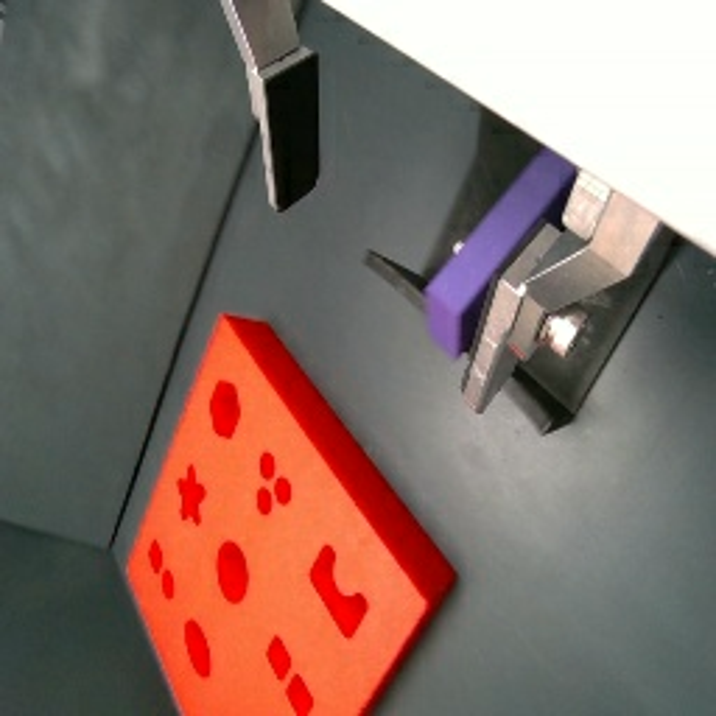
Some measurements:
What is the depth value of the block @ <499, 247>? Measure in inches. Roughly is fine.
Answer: about 8 inches
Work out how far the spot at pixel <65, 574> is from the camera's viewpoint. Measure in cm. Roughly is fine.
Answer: about 49 centimetres
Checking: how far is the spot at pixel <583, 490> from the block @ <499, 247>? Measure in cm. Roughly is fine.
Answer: about 12 centimetres
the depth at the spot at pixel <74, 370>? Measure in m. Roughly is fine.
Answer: about 0.45 metres
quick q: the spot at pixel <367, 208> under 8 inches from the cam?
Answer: no
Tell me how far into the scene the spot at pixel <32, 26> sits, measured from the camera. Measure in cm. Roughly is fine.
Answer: about 36 centimetres
